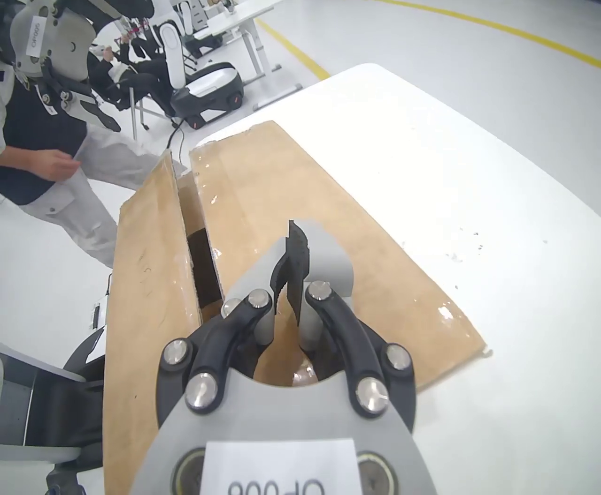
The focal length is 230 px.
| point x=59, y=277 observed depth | 1602mm |
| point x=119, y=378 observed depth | 153mm |
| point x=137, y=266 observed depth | 204mm |
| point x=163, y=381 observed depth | 62mm |
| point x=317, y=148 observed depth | 488mm |
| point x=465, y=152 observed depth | 350mm |
